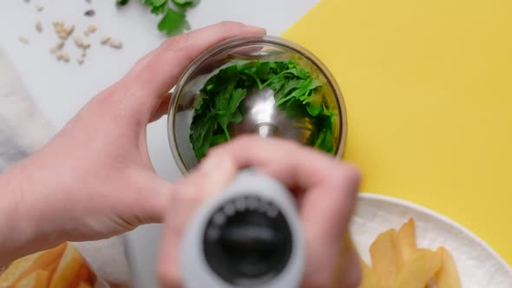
### What width must the gripper clear to close on the glass bowl rim?
The width across the glass bowl rim works out to 10.1 cm.

### What width must the gripper clear to close on the black blender button?
The width across the black blender button works out to 3.7 cm.

